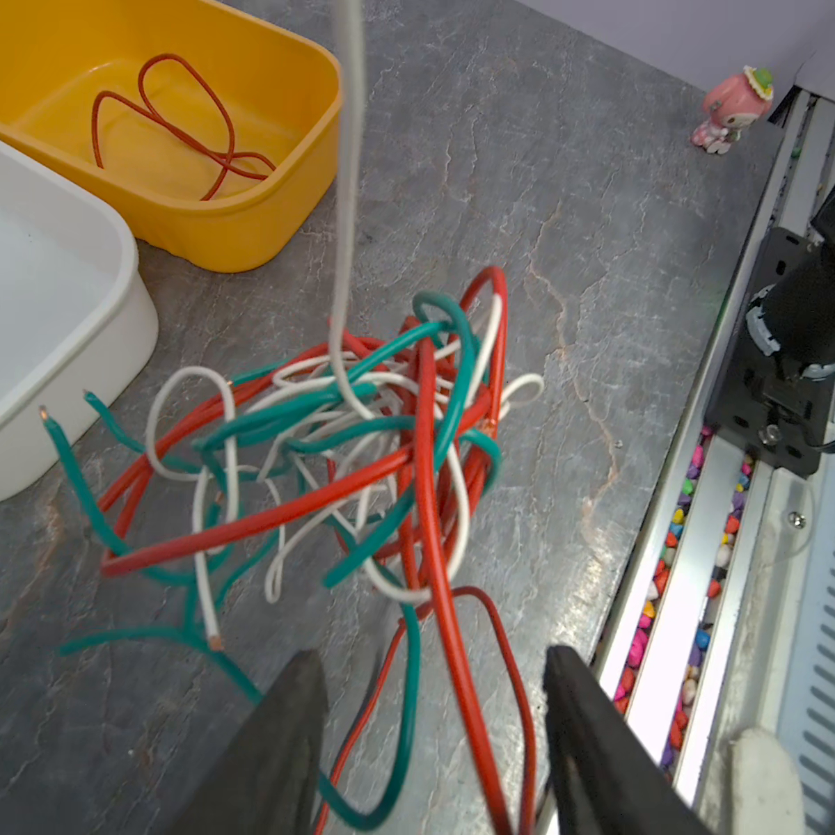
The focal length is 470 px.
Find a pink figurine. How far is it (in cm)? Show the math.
Position in the image: (735, 101)
Opposite edges: (713, 89), (748, 127)
Apparent size = √((748 - 713)² + (127 - 89)²) = 52 px
Physical size ≈ 4.2 cm
Distance from the camera = focal length × physical size / apparent size = 470 × 4.2 / 52 = 38.0 cm
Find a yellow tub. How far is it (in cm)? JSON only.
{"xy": [312, 165], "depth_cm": 29.8}
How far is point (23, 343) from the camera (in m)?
0.274
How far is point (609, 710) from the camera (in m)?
0.076
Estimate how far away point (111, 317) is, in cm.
22.6
